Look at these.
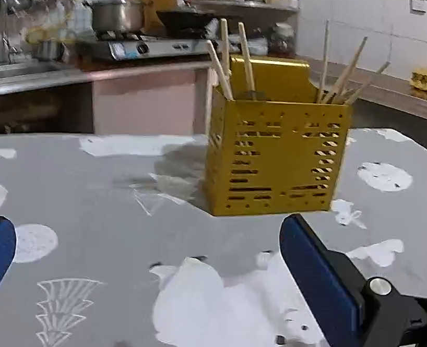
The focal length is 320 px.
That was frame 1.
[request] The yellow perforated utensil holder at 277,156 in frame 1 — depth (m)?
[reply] 0.340 metres
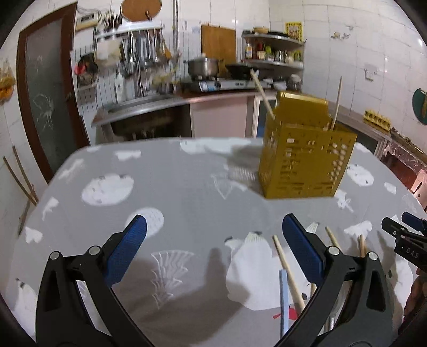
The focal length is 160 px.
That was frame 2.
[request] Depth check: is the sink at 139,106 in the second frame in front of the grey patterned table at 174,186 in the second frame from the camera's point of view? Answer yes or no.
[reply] no
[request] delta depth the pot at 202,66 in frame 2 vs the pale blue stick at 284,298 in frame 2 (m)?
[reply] 0.940 metres
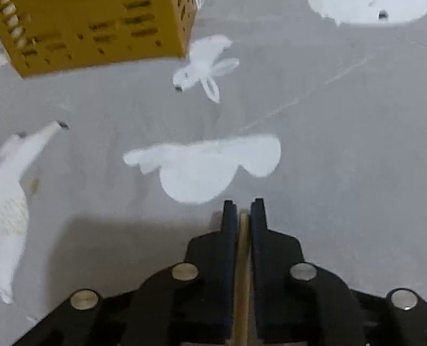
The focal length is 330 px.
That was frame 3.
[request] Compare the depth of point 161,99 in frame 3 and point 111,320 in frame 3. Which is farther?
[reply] point 161,99 in frame 3
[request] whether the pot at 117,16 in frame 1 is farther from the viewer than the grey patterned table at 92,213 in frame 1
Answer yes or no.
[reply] yes
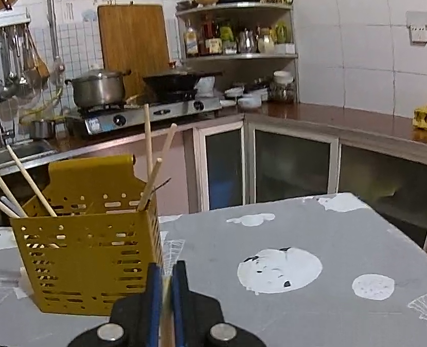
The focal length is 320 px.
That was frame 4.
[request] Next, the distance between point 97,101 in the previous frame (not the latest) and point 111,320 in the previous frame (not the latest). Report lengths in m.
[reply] 0.160 metres
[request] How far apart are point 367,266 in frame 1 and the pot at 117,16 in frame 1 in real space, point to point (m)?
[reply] 1.300 metres
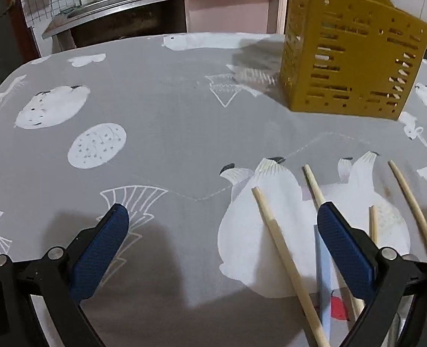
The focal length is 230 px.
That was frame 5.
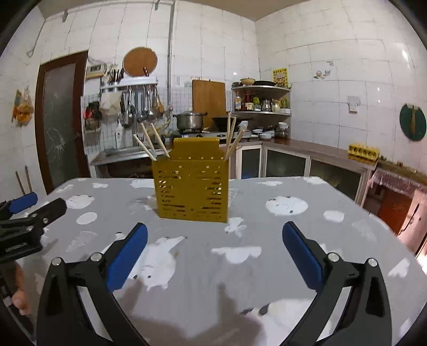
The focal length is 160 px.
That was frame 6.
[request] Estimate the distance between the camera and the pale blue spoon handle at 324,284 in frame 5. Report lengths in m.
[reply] 0.120 metres
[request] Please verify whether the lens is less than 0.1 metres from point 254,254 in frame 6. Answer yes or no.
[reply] no
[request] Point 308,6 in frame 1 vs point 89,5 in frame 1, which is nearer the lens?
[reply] point 89,5 in frame 1
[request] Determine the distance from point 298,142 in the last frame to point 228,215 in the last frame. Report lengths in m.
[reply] 1.554 metres
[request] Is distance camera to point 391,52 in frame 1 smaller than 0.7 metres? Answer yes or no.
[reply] no
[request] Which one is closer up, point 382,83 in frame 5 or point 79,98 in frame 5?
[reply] point 382,83 in frame 5
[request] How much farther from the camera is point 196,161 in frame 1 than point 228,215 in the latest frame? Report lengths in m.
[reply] 0.110 metres
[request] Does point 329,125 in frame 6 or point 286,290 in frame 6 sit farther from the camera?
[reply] point 329,125 in frame 6
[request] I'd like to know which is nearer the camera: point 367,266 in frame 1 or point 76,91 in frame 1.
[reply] point 367,266 in frame 1
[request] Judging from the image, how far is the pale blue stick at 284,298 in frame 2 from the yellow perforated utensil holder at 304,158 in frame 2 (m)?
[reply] 0.193 metres
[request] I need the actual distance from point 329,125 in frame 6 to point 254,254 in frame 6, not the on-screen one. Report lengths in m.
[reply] 1.769 metres
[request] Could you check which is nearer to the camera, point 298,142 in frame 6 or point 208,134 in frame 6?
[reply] point 208,134 in frame 6
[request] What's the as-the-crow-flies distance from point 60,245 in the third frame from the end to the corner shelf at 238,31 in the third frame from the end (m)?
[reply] 1.978 metres
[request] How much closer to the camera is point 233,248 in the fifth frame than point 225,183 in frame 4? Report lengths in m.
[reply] 1.523 metres
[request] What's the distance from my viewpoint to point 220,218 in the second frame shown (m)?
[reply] 0.235 metres
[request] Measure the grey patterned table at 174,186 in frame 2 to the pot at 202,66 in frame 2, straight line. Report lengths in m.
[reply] 1.124 metres
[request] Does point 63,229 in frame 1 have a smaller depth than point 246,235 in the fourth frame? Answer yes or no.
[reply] yes
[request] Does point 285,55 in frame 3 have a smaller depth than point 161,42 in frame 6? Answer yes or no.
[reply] yes
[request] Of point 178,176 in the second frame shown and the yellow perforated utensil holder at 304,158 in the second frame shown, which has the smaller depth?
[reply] the yellow perforated utensil holder at 304,158 in the second frame shown
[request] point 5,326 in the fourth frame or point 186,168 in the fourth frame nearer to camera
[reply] point 5,326 in the fourth frame
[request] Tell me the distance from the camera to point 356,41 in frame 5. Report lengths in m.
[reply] 0.152 metres
